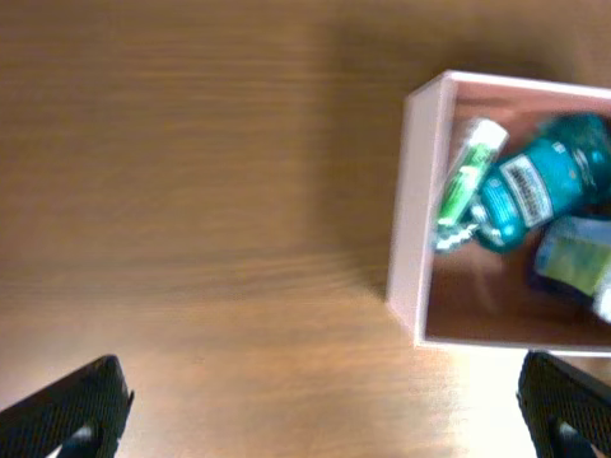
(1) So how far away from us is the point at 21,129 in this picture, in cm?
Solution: around 36.2 centimetres
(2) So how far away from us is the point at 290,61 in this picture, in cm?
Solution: around 36.0 centimetres
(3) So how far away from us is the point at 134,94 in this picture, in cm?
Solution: around 36.1 centimetres
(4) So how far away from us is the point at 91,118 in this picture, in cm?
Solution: around 36.2 centimetres
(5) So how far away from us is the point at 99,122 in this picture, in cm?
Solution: around 36.3 centimetres
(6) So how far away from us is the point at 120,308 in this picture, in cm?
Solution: around 38.1 centimetres
